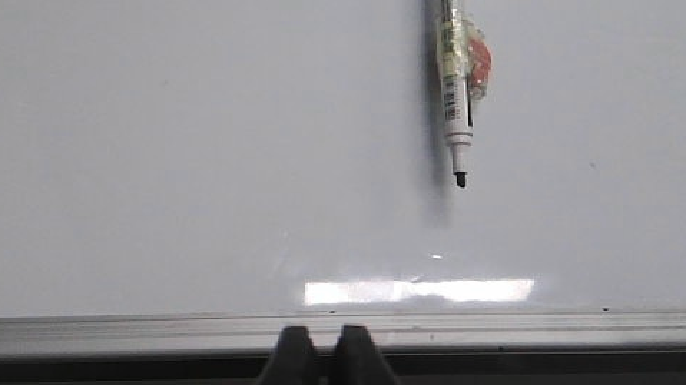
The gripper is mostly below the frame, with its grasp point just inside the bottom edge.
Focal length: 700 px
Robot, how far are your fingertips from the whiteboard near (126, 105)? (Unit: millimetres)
273 millimetres
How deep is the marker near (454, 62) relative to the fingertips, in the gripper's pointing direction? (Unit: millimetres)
255 millimetres
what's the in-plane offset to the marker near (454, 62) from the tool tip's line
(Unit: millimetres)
right 69 millimetres, up 1 millimetre
